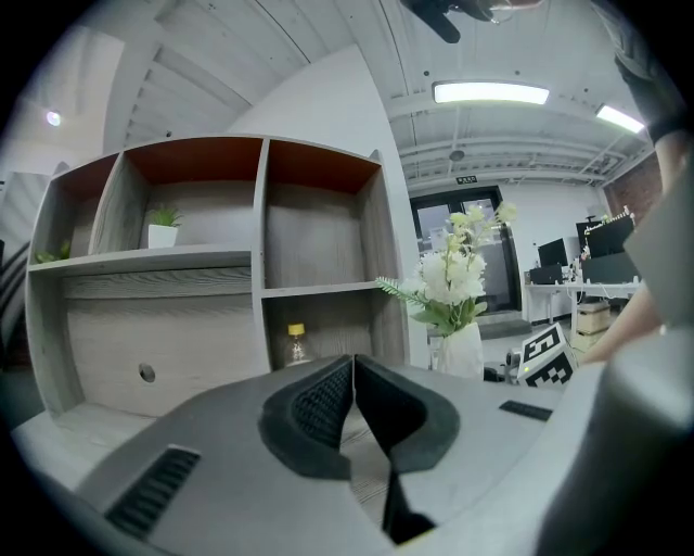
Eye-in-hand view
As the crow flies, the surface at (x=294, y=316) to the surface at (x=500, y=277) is 3399 millimeters.
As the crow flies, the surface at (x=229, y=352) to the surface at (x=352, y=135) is 791 millimeters.
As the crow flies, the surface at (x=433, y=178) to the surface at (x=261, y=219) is 3147 millimeters.
